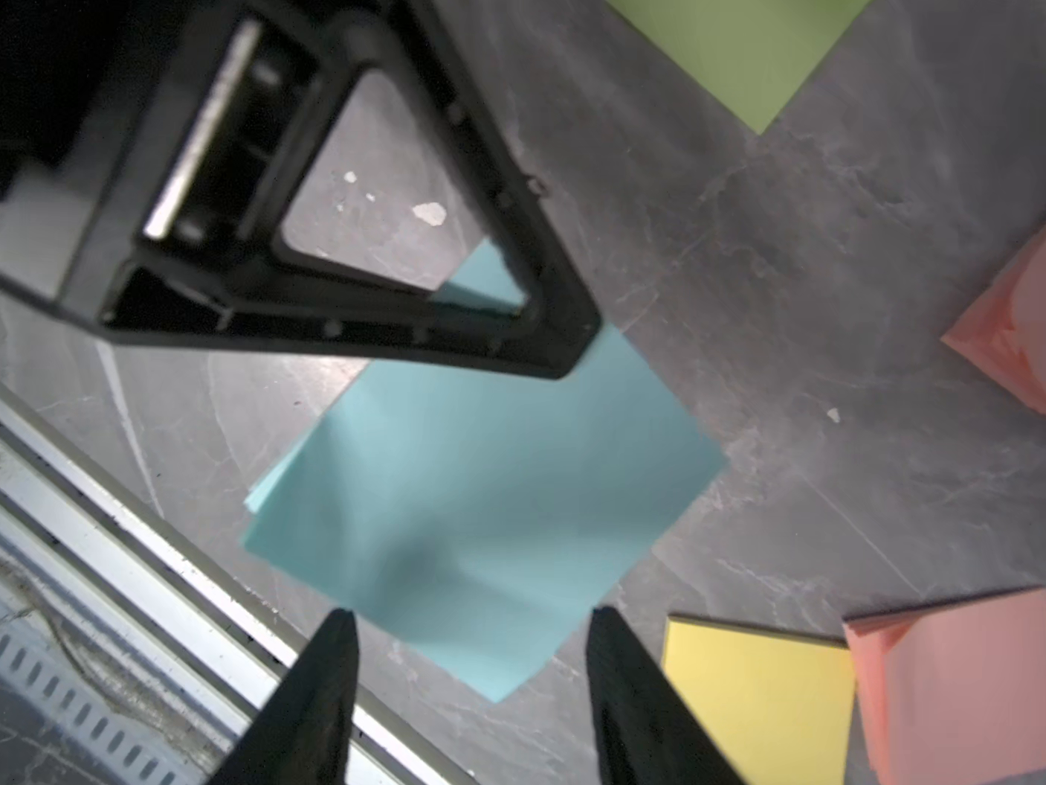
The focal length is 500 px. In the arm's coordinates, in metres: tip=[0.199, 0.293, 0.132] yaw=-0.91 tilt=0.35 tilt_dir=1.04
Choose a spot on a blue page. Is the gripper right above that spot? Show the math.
Blue page: pixel (471, 498)
Where the gripper would land: (468, 595)
Error right in the picture ≈ 0.000 m
Error up in the picture ≈ 0.021 m
Picture right, in the arm's axes = (cos(yaw), sin(yaw)) = (cos(-0.91), sin(-0.91)) = (0.614, -0.790)
Picture up, in the arm's axes = (-sin(yaw), cos(yaw)) = (0.790, 0.614)
Move = error right × picture right + error up × picture up = 0.000 × (0.614, -0.790) + 0.021 × (0.790, 0.614) = (0.017, 0.013) m
Target = tip + move = (0.199, 0.293) + (0.017, 0.013) = (0.216, 0.306) m
Distance to move = √(0.017² + 0.013²) = 0.021 m
Lined up (within 0.02 m)? 0.021 ≥ 0.02, so no
